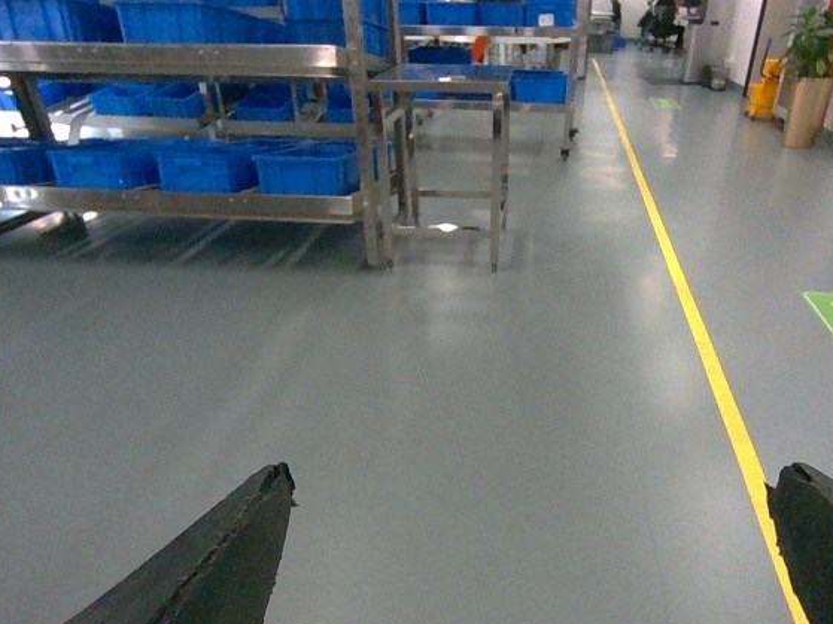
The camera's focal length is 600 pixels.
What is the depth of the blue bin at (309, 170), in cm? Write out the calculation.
True size ≈ 39.0 cm
Edge pixels: (258, 175), (357, 167)
Apparent size = √((357 − 258)² + (175 − 167)²) = 99 px
Depth = focal length × true size / apparent size = 600 × 39.0 / 99 = 236.4 cm
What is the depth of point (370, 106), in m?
2.454
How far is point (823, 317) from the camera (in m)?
2.280
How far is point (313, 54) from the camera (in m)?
2.073
